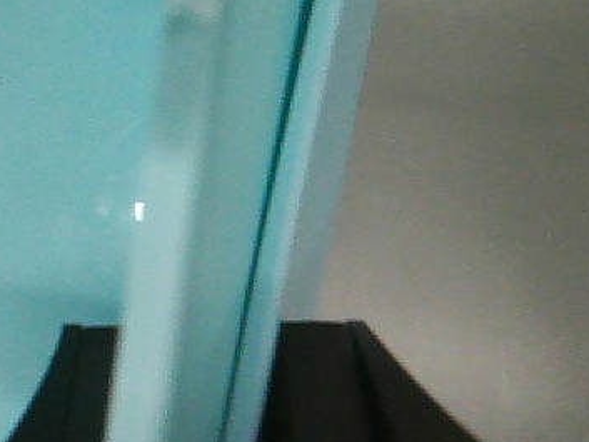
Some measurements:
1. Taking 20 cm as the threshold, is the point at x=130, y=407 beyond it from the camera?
Nope
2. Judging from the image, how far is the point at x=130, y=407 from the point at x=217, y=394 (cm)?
Just about 2.1 cm.
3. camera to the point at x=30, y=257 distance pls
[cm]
Somewhere near 16.8 cm.
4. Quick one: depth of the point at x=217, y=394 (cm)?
9.4 cm from the camera.
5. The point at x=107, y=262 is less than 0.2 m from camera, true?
Yep
